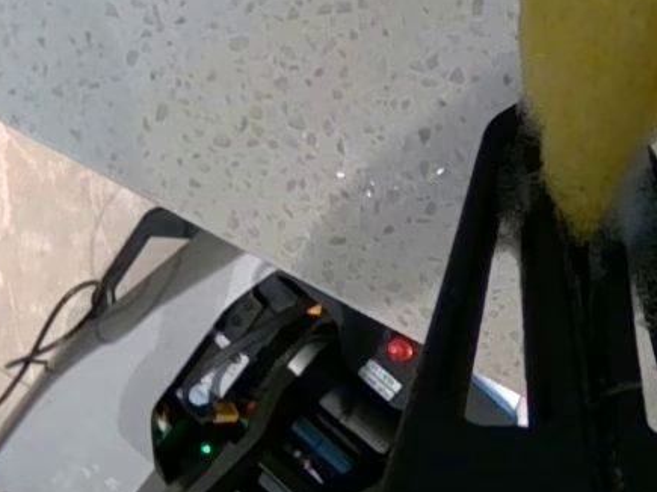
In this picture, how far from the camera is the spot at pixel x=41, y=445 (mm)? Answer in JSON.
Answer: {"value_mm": 1188}
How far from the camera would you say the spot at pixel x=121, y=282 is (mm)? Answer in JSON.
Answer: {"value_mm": 1139}
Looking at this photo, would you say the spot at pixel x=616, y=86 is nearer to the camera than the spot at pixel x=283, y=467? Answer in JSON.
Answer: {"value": true}
